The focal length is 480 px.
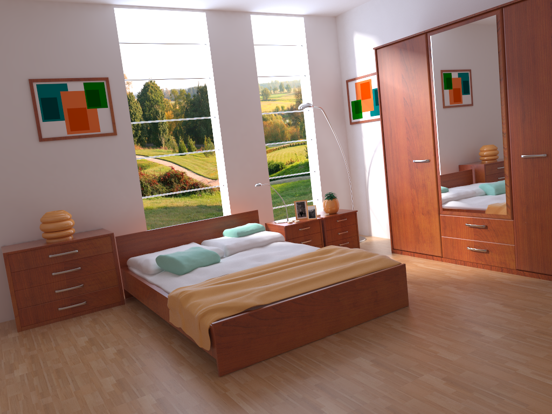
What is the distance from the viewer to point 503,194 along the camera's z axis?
143 inches

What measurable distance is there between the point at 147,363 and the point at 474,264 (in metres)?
2.69

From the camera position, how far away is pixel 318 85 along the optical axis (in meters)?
5.50

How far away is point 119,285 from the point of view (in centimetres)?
402

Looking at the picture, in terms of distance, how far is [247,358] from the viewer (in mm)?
2618

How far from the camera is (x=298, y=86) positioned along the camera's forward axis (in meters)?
7.28

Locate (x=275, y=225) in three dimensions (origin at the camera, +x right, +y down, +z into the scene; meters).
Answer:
(0.00, 0.18, 4.64)

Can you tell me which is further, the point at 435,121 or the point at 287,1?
the point at 287,1

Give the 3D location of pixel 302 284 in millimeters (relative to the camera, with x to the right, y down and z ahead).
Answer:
(160, 478, 2932)

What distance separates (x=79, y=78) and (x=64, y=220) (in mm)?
1257

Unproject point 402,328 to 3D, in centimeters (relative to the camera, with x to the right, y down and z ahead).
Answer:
(77, 74, 291)

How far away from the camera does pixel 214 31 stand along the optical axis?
4.80 m

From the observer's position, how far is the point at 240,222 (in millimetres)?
4774

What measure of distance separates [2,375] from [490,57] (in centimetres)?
392

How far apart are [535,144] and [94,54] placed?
3.65 m

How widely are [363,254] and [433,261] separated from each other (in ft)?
3.79

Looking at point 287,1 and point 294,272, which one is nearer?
point 294,272

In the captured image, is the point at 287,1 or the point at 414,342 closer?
the point at 414,342

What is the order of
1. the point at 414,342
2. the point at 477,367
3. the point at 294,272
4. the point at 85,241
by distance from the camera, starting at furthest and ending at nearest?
the point at 85,241 > the point at 294,272 > the point at 414,342 > the point at 477,367

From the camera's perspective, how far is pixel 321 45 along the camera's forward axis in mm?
5492

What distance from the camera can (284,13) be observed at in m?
5.19

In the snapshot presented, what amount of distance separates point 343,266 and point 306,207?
5.34 ft

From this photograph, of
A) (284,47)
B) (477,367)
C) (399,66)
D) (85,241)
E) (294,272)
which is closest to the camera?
(477,367)
